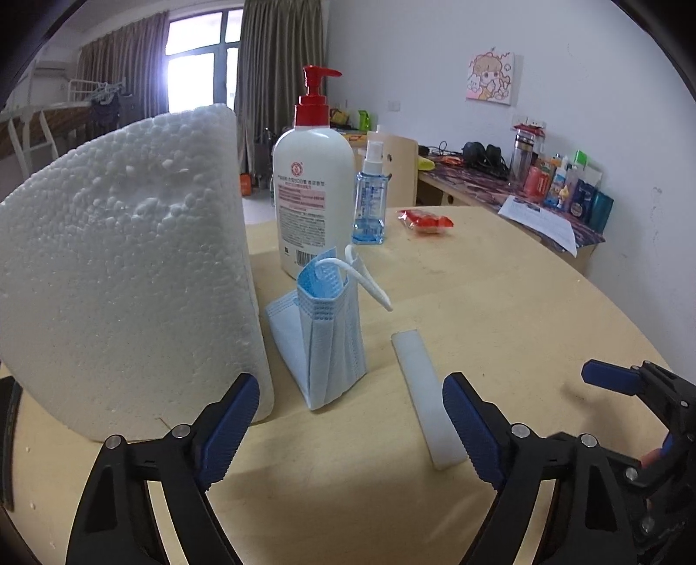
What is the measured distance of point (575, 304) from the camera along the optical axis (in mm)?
270

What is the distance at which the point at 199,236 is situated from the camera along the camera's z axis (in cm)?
6.9

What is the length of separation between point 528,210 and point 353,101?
91.97 inches

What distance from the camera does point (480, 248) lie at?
35.4 centimetres

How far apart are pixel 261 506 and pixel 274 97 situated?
3.567 m

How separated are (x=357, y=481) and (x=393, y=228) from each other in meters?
0.330

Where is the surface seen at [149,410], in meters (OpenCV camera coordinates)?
(-0.108, 0.058, 0.105)

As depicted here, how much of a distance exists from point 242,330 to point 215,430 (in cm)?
4.2

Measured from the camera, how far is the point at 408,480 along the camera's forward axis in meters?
0.125

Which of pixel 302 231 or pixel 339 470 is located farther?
pixel 302 231

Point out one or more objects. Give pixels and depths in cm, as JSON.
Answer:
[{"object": "folded face mask", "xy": [324, 343], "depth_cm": 12.0}]

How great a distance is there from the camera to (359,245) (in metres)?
0.327

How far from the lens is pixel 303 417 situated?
0.155m

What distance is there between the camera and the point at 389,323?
224 millimetres

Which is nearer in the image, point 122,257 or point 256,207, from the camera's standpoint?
point 122,257

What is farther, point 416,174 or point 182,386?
point 416,174

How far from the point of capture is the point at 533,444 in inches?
2.35

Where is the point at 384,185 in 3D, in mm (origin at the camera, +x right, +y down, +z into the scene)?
(40, -137, 291)
